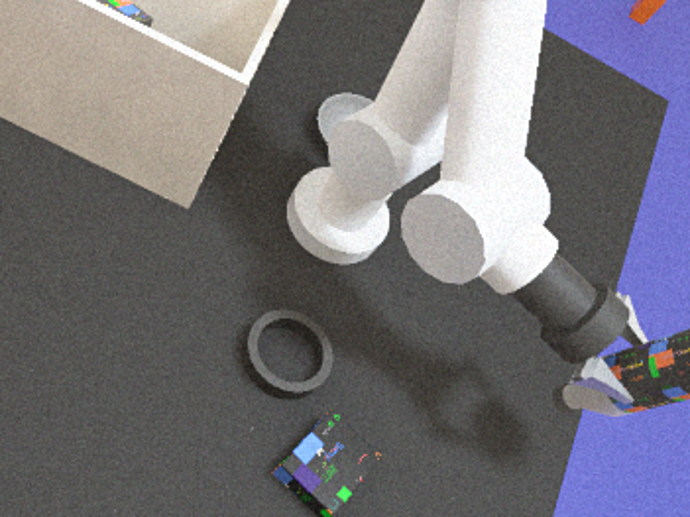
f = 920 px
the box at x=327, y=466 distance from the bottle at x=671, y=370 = 32.8 centimetres.
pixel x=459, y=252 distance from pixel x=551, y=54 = 70.3 centimetres.
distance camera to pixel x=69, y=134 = 101.7 centimetres.
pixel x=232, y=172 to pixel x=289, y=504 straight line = 40.8 centimetres.
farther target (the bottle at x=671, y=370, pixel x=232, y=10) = Pixel x=232, y=10.
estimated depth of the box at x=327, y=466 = 94.0 centimetres.
